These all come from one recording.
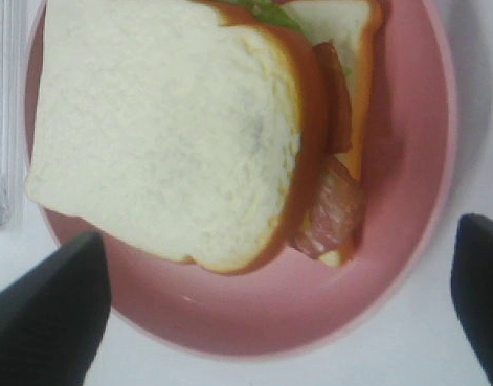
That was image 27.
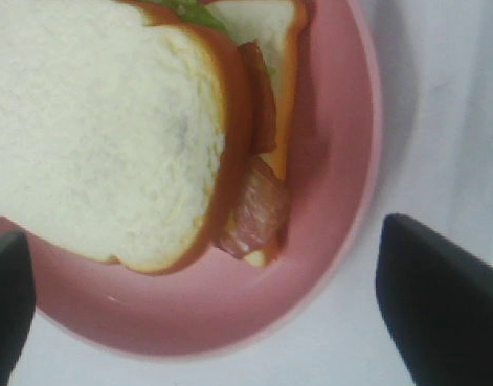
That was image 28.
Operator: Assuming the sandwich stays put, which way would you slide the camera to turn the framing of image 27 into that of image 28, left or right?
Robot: right
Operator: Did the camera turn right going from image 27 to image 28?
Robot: yes
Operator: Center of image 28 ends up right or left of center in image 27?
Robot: right
